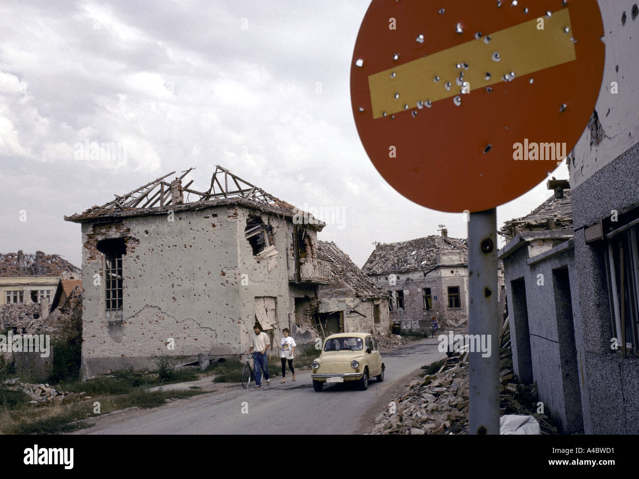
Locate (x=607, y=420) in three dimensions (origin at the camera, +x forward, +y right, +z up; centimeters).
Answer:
(480, 273, -172)

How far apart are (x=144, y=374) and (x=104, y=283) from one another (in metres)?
5.95

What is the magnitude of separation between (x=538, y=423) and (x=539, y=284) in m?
2.25

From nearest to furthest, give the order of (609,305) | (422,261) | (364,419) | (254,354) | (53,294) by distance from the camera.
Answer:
(609,305) < (364,419) < (254,354) < (422,261) < (53,294)

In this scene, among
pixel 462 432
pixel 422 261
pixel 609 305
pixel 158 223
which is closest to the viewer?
pixel 609 305

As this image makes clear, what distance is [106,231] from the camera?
22.6m

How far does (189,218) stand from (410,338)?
2249 cm

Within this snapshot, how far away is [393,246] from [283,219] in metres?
30.1

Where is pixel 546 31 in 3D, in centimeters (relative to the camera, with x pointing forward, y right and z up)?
(130, 58, 54)

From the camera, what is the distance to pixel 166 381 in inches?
696

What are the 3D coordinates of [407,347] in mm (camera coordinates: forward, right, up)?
(31331, 5420, -6669)

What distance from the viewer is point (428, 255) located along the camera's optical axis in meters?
47.0

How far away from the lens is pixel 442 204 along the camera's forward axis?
1399mm

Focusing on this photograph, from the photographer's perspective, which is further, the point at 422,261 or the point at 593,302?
the point at 422,261

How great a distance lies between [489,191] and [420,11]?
57 centimetres

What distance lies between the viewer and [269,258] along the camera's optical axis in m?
23.5

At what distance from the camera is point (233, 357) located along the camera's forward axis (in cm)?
2051

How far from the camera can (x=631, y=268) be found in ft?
14.7

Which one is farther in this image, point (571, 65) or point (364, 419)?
point (364, 419)

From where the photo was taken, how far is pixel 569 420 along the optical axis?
6.75 metres

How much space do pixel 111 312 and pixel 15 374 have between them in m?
4.32

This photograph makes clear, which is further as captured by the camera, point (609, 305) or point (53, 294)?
point (53, 294)

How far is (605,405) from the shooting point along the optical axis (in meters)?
4.86
